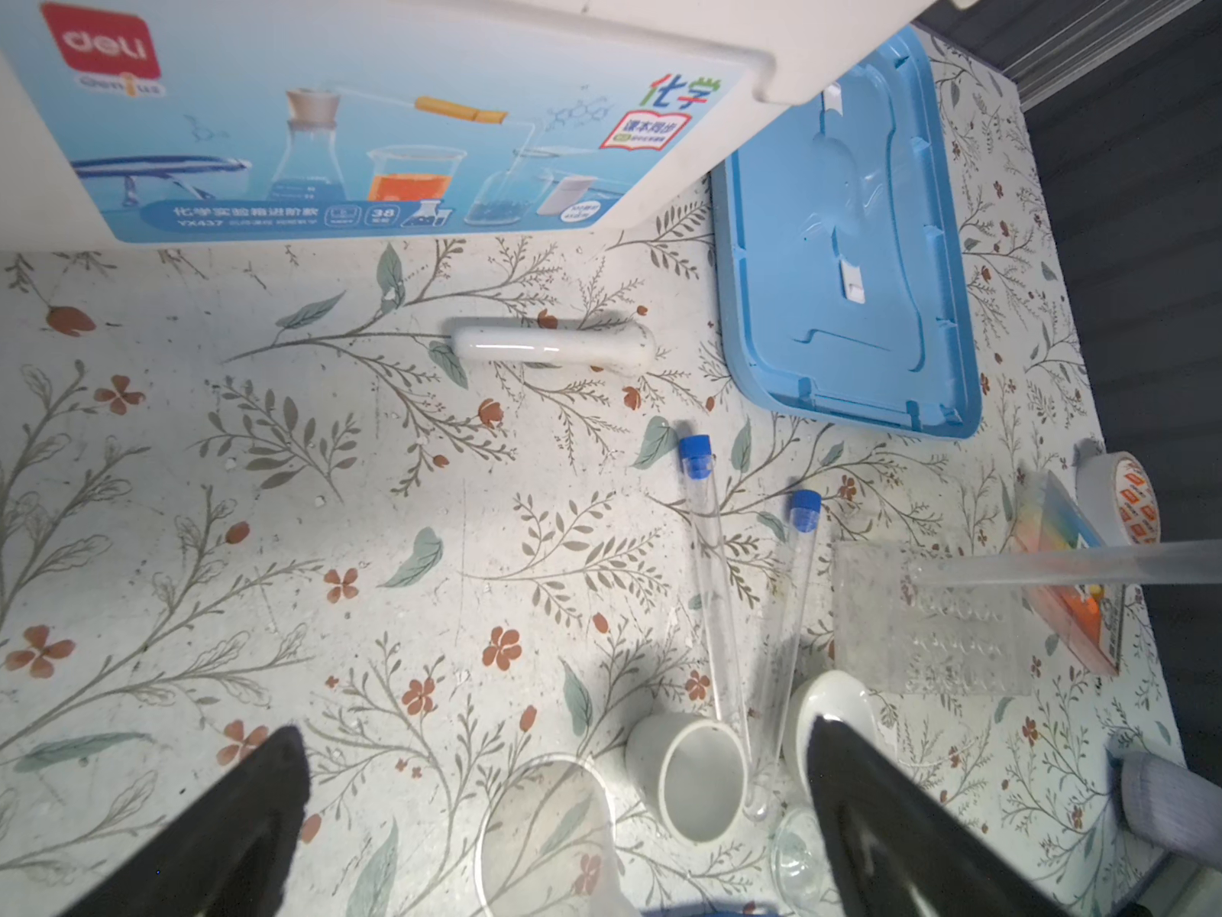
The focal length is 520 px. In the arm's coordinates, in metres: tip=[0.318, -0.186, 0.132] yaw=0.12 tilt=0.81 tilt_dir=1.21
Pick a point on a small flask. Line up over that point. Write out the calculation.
Small flask: pixel (797, 853)
Going straight down, the gripper lands at: (417, 668)
Gap right in the picture ≈ 0.199 m
Gap up in the picture ≈ -0.097 m
Picture right, in the arm's axes = (cos(yaw), sin(yaw)) = (cos(0.12), sin(0.12)) = (0.993, 0.120)
Picture up, in the arm's axes = (-sin(yaw), cos(yaw)) = (-0.120, 0.993)
Move = gap right * picture right + gap up * picture up = 0.199 * (0.993, 0.120) + (-0.097) * (-0.120, 0.993) = (0.209, -0.072) m
Target = tip + move = (0.318, -0.186) + (0.209, -0.072) = (0.527, -0.258) m
Distance to move = sqrt(0.209^2 + (-0.072)^2) = 0.221 m
Lined up before the move (within 0.02 m)? 0.221 >= 0.02, so no
